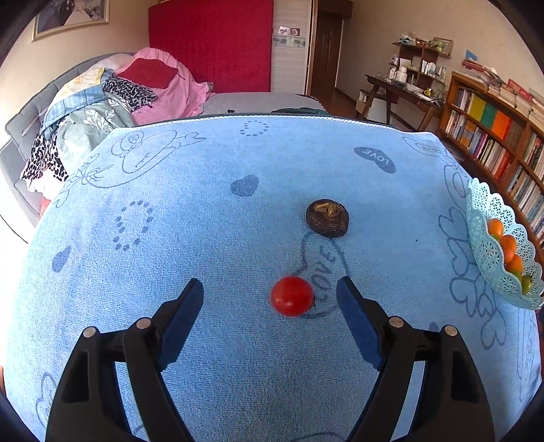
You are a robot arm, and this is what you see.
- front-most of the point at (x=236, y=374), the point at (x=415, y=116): the point at (x=236, y=374)
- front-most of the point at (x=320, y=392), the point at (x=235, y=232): the point at (x=320, y=392)
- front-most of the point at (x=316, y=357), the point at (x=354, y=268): the point at (x=316, y=357)
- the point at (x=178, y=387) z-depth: 9.9 cm
